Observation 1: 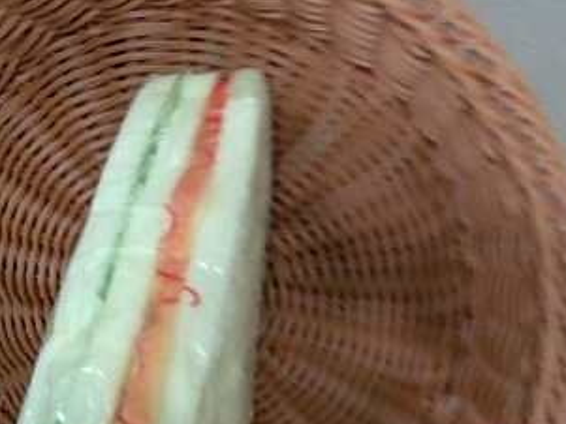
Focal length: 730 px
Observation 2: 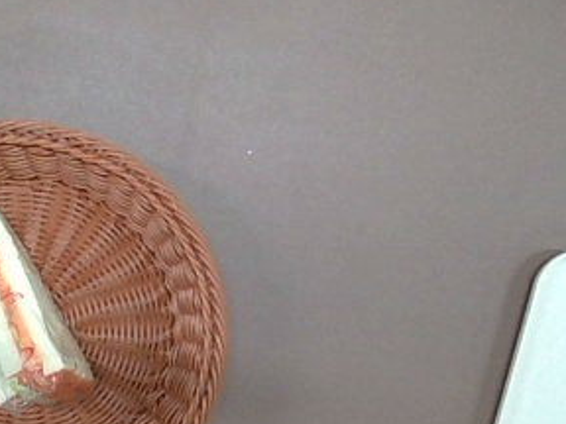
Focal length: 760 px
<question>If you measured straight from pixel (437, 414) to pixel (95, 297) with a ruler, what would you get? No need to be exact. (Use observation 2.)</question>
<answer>29cm</answer>
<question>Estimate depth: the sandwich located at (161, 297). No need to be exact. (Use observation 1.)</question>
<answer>21cm</answer>
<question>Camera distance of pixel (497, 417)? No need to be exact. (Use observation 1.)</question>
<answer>26cm</answer>
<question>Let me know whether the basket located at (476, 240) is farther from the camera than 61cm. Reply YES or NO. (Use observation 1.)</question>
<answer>NO</answer>
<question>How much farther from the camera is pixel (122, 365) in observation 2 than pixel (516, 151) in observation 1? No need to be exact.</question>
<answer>33cm</answer>
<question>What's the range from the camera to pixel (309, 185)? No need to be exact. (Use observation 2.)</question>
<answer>60cm</answer>
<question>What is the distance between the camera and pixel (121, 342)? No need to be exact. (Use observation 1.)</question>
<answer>21cm</answer>
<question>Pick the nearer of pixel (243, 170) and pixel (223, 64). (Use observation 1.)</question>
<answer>pixel (243, 170)</answer>
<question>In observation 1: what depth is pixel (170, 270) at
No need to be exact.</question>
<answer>22cm</answer>
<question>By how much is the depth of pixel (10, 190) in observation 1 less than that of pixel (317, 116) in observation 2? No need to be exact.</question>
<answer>29cm</answer>
